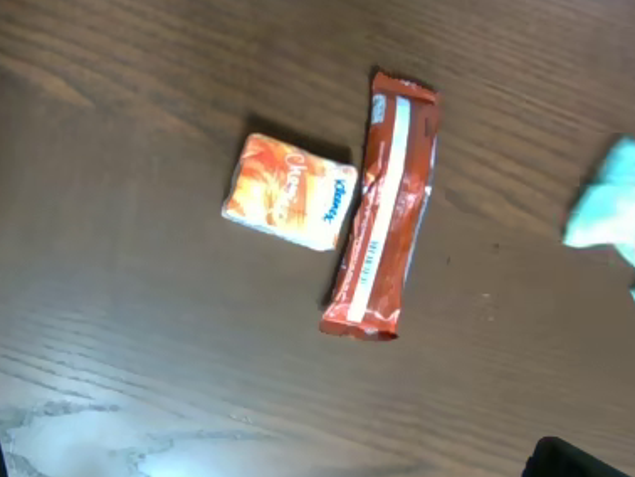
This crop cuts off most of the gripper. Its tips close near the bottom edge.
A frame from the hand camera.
(1) is the orange packet at (363,309) more right than the gripper fingers
Solution: Yes.
(2) How much more forward travel do the fingers need to be level with the teal packet at (629,215)?
Solution: Roughly 296 mm.
(3) Right or left: which way to slide the gripper toward the teal packet at (629,215)?
Solution: Right.
(4) Give the along-axis distance from the fingertip plane to the orange packet at (363,309).
Solution: Roughly 233 mm.
